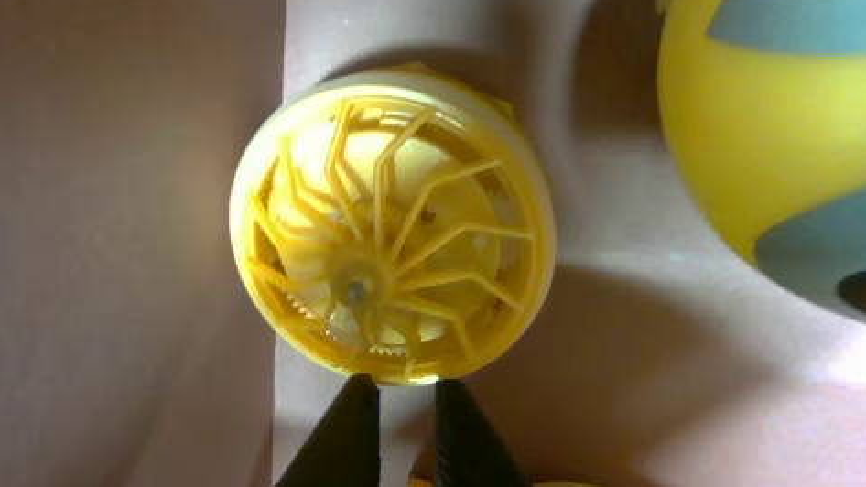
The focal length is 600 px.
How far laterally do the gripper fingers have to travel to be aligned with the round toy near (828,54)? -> right: 1.6 in
